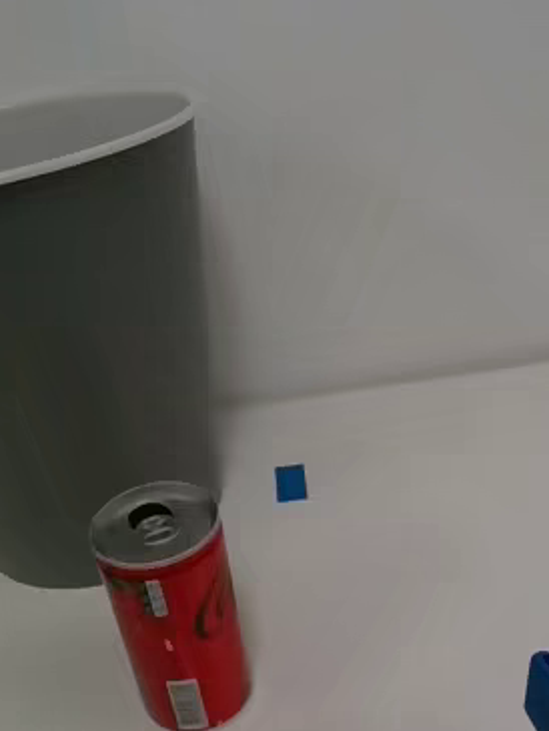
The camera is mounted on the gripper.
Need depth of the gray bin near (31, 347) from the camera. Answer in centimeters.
34.7
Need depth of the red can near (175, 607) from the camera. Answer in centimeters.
29.2
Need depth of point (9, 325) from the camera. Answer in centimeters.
34.0
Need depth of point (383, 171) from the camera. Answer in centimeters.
51.5
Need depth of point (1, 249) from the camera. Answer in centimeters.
32.0
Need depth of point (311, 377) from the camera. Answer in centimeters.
57.6
